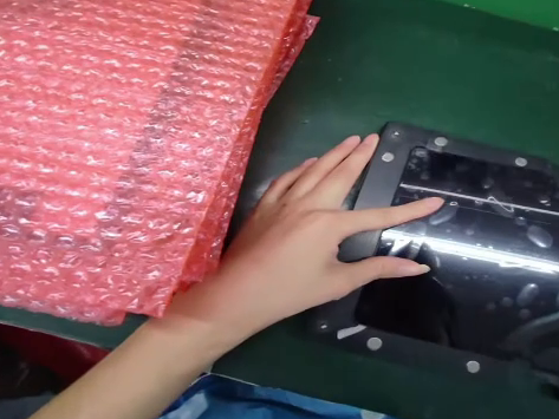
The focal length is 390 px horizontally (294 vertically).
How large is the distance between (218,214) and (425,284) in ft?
0.447

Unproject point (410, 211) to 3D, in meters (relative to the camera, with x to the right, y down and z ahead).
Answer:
(0.082, 0.002, 0.237)

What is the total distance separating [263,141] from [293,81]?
6.6 cm

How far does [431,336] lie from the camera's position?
0.784 ft

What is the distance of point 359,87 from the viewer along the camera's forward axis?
278 mm

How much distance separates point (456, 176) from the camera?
0.252 m

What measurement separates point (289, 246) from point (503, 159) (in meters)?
0.171

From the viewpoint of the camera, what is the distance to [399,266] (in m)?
0.234

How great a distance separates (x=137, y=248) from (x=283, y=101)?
177 mm

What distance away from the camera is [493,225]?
24.0 centimetres

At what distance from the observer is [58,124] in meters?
0.177

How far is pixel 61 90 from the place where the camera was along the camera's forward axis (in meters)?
0.179

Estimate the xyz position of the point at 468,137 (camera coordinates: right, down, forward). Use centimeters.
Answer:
(14.0, -7.0, 26.9)

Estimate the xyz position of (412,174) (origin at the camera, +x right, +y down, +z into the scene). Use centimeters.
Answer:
(9.0, -3.1, 25.5)

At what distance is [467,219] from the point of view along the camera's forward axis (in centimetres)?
24.3

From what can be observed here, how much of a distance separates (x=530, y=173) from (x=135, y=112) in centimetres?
24.5

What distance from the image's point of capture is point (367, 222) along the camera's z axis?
22.4cm
